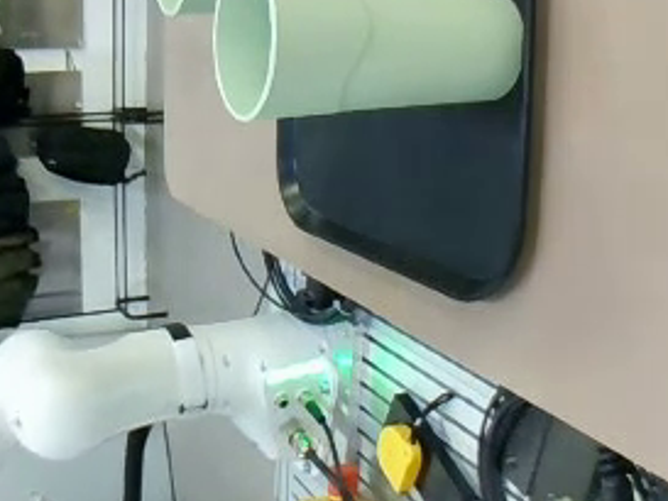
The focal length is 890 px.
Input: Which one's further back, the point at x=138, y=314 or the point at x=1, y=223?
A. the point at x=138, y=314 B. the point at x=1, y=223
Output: A
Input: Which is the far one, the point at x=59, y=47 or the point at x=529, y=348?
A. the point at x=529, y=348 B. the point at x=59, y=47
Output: B
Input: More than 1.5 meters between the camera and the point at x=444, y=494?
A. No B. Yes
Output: A
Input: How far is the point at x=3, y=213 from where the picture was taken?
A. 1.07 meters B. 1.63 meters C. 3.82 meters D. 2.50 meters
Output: C
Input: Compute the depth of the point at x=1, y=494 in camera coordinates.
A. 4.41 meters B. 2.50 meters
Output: A
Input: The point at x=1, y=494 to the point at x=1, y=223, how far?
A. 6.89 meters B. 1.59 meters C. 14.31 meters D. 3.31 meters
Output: B
